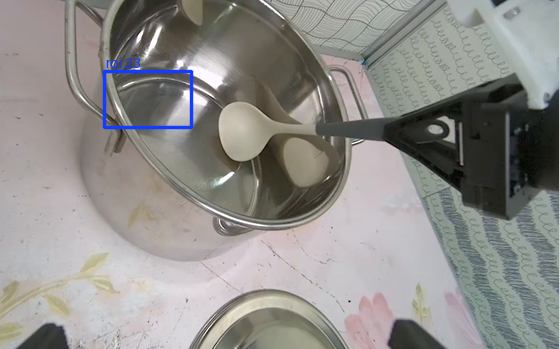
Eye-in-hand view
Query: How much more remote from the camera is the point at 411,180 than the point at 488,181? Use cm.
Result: 53.3cm
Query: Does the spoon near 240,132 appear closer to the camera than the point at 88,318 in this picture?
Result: no
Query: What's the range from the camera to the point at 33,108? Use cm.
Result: 34.0cm
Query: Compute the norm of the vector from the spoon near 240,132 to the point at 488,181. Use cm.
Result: 30.8cm
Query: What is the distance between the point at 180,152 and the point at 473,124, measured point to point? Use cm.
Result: 32.3cm
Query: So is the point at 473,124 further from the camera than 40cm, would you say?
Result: no
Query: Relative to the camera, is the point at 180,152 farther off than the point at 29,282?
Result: yes
